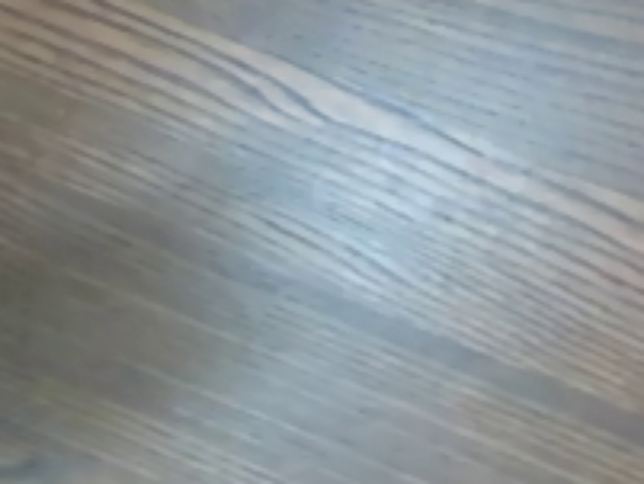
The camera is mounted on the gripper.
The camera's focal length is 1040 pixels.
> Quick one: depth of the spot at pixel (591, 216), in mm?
Looks like 393 millimetres.
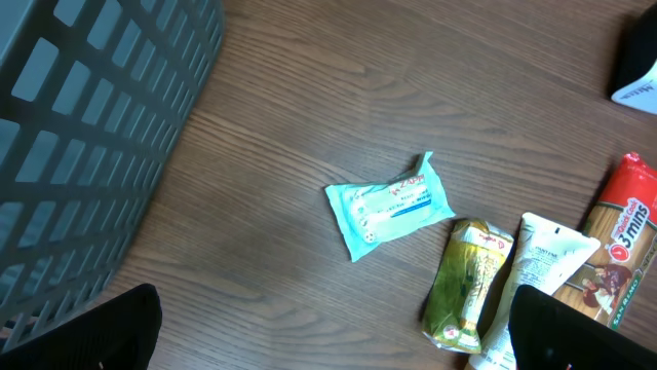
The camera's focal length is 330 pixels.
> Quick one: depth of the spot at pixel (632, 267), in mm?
Looks like 361 millimetres.
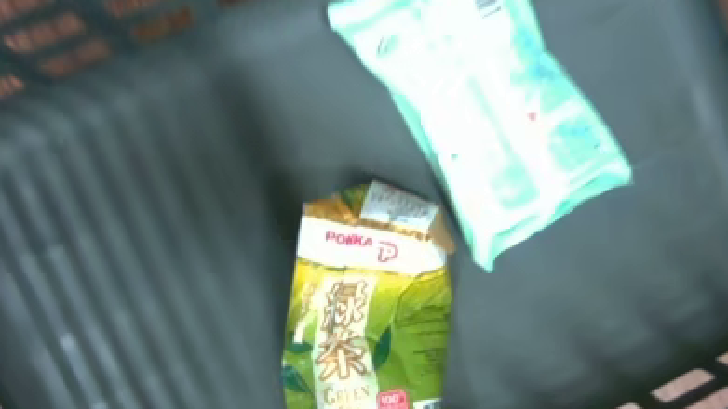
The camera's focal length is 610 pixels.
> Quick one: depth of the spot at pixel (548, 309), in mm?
Looks like 282 millimetres.
